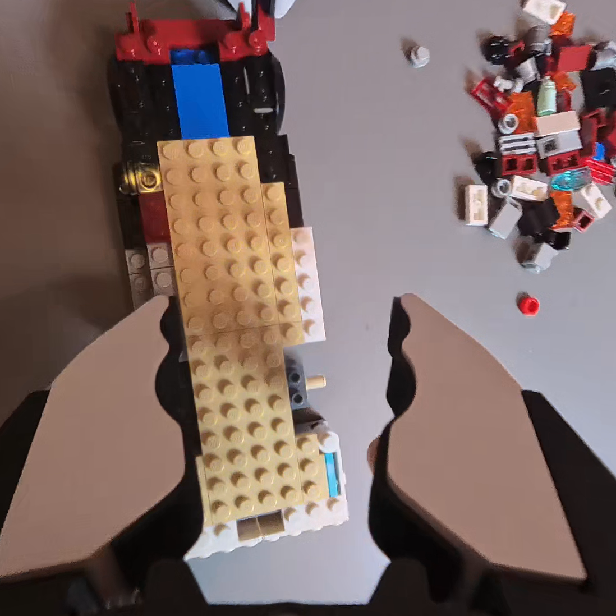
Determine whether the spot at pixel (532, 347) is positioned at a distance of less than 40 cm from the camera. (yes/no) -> Yes
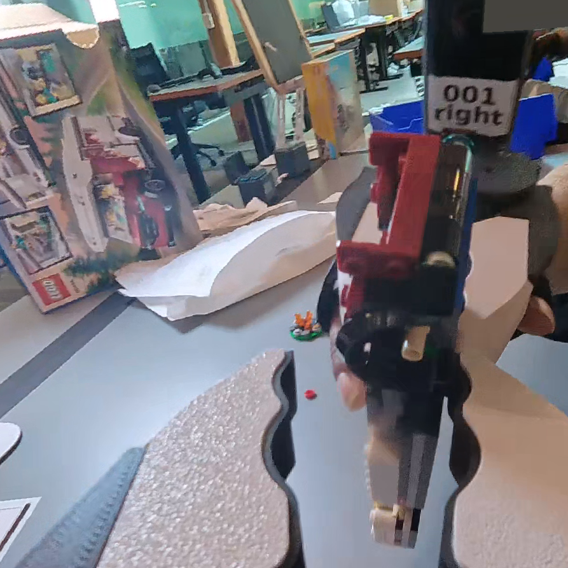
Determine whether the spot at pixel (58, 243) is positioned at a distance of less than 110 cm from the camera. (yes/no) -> Yes
